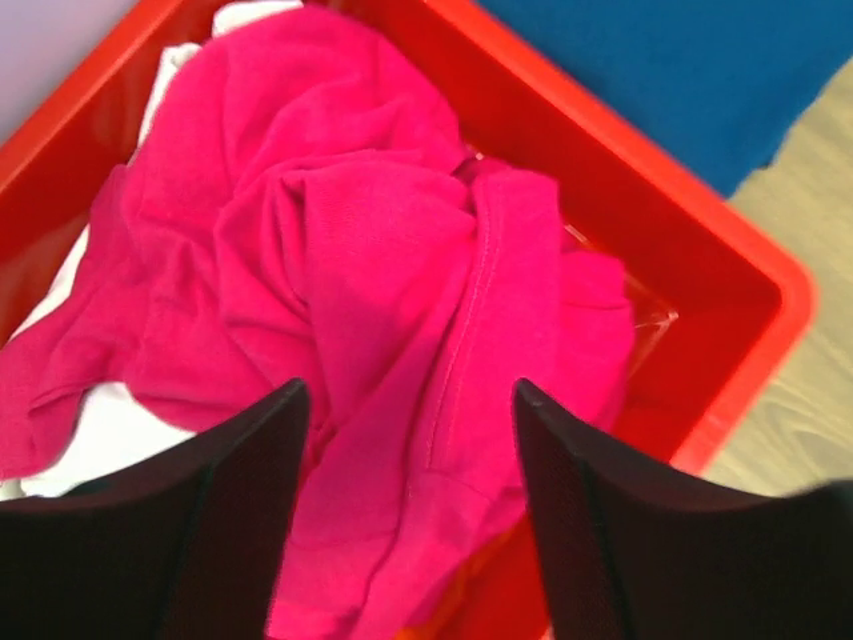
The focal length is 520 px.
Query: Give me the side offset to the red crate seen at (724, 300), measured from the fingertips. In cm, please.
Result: 14.1 right
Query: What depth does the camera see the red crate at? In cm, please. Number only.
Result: 23.7
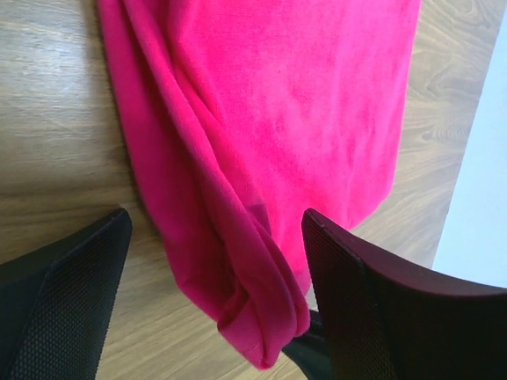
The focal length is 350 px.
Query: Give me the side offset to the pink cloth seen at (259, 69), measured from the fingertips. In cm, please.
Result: 2.1 right
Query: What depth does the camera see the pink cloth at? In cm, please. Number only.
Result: 15.8
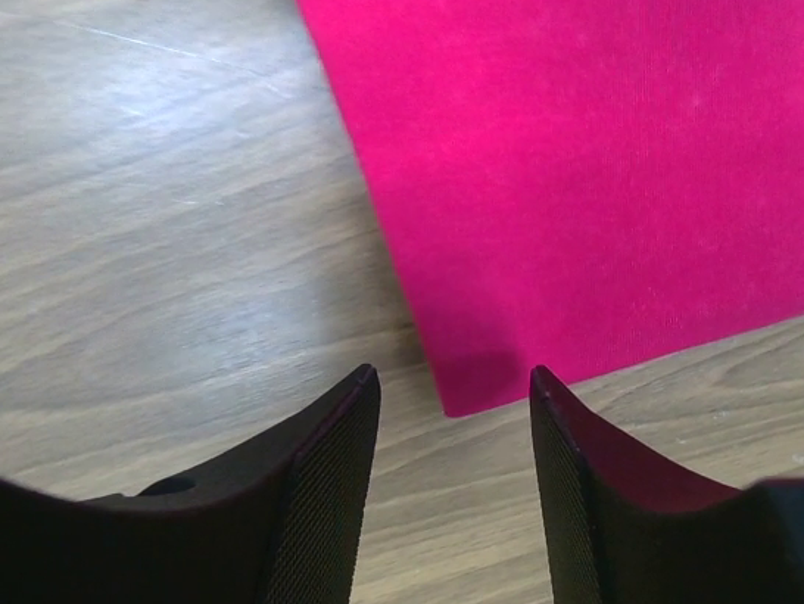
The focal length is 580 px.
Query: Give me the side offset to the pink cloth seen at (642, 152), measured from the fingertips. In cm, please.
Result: 4.9 right
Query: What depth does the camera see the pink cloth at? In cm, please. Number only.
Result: 14.8
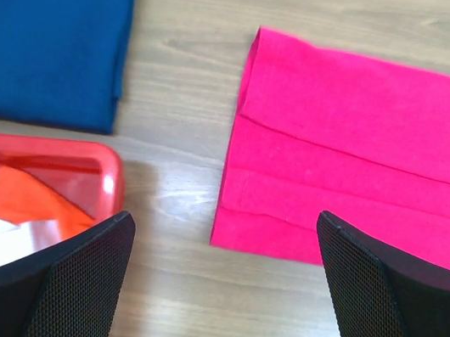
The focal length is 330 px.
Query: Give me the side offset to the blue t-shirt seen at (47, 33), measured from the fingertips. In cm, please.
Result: 17.6 left
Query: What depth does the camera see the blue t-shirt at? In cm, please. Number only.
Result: 31.5
